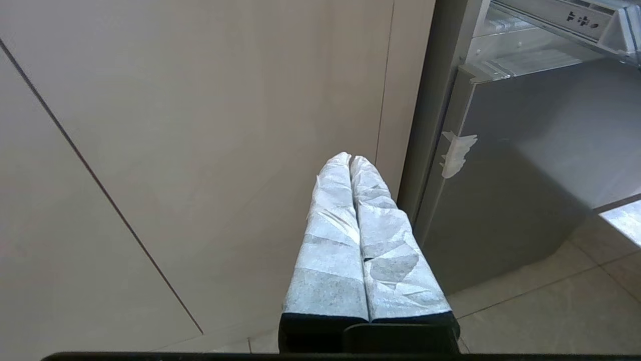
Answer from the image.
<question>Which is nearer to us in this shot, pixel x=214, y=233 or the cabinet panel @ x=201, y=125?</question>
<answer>cabinet panel @ x=201, y=125</answer>
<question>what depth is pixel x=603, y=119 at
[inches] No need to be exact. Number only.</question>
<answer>27</answer>
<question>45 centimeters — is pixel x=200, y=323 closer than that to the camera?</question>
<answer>No</answer>
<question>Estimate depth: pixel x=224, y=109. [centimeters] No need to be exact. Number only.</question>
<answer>51</answer>
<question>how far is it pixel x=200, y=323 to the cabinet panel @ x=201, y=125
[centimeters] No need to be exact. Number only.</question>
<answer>66</answer>
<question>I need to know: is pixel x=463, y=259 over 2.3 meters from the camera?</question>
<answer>No</answer>
